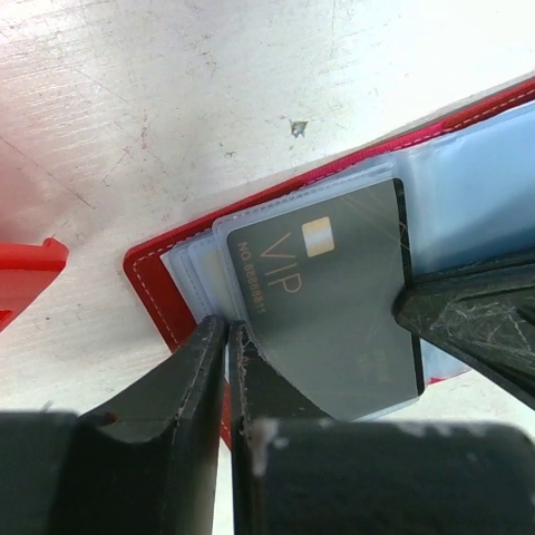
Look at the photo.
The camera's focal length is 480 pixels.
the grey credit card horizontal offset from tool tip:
right: 0.028 m
